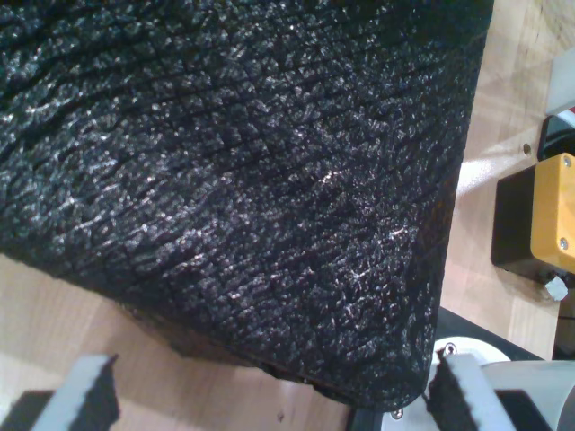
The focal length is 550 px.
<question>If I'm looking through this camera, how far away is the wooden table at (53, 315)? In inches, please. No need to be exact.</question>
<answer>11</answer>
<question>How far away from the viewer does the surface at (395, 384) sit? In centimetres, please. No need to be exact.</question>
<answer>23</answer>
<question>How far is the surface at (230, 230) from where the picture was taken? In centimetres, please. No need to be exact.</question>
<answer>21</answer>
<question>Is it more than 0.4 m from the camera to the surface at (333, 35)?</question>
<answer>no</answer>
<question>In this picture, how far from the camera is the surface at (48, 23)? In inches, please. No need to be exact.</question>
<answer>8</answer>
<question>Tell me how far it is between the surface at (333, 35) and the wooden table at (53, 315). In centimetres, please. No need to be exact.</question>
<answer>19</answer>
